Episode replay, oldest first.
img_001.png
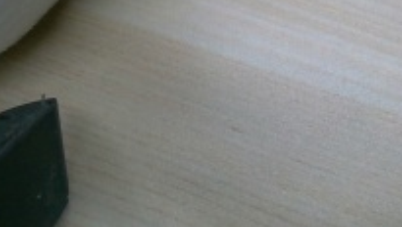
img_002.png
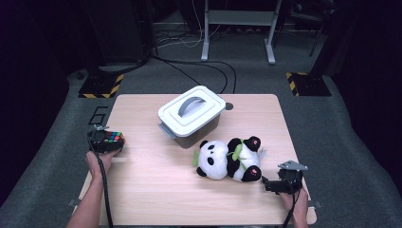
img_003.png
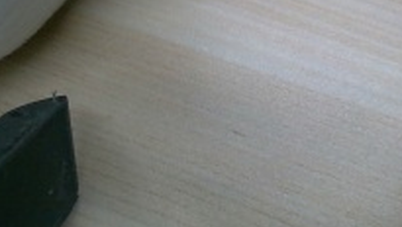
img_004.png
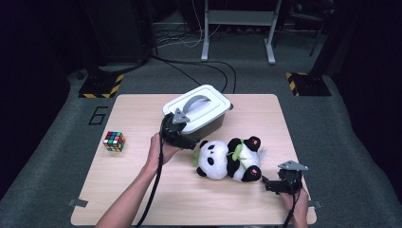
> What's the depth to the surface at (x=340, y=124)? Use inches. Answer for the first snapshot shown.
Maybe 4.0 inches.
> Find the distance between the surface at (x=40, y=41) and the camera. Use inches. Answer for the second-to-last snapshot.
Approximately 4.7 inches.
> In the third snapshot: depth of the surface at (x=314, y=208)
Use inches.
The depth is 3.8 inches.
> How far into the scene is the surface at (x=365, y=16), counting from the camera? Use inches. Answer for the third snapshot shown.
Around 4.6 inches.
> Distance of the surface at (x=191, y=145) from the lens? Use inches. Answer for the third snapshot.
Around 4.1 inches.
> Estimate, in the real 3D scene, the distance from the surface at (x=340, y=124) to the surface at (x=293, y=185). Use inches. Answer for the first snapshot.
Best guess: 0.8 inches.
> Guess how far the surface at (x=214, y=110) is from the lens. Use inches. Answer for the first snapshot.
I'd estimate 4.2 inches.
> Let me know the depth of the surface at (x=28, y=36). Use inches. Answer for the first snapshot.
About 4.7 inches from the camera.
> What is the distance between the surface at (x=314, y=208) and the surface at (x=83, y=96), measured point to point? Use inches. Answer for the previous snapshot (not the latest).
Approximately 2.5 inches.
